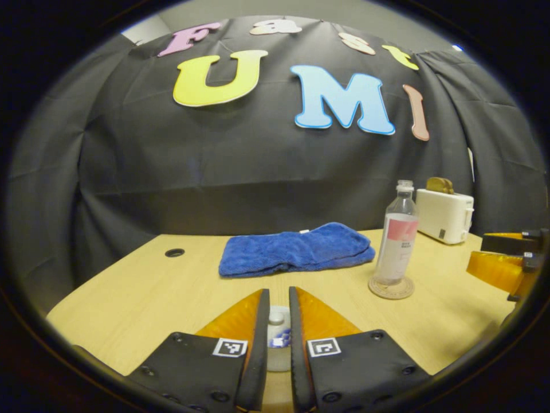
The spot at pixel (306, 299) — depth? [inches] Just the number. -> 4.6
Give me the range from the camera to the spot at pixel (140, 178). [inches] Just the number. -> 19.7
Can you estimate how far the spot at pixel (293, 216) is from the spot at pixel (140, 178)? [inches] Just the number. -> 21.7
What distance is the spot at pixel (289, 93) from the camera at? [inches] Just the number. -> 20.4
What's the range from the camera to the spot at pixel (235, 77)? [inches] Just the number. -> 18.8
